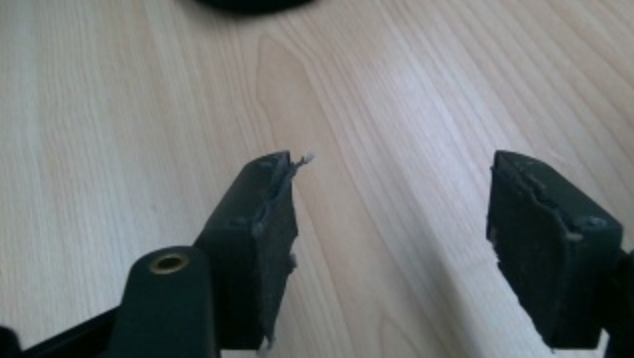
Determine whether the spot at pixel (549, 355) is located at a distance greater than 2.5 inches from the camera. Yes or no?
yes
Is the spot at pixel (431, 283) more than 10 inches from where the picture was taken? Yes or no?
no
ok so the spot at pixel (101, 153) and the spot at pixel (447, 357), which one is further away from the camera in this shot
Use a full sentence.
Of the spot at pixel (101, 153) and the spot at pixel (447, 357), the more remote from the camera is the spot at pixel (101, 153).
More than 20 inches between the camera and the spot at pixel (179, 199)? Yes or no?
no
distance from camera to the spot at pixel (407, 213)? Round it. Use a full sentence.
In this image, the depth of the spot at pixel (407, 213) is roughly 6 inches.
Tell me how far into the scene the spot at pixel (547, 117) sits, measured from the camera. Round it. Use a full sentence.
The distance from the camera to the spot at pixel (547, 117) is 6 inches.
